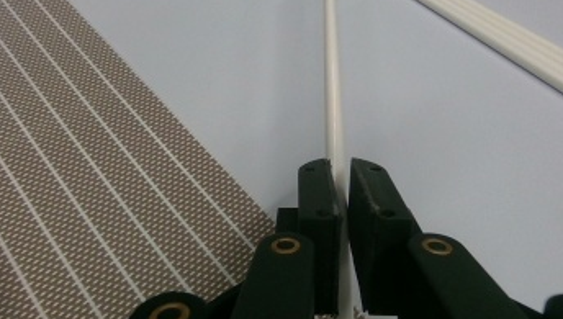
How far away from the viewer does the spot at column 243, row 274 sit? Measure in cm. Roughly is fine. It's 13 centimetres away.
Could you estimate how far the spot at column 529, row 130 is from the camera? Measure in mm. The depth is 157 millimetres.
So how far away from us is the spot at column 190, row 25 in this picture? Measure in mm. The depth is 191 millimetres.
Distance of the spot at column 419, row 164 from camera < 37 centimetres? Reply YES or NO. YES
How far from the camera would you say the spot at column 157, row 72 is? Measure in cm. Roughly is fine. About 17 centimetres.
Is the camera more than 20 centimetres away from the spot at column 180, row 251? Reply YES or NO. NO
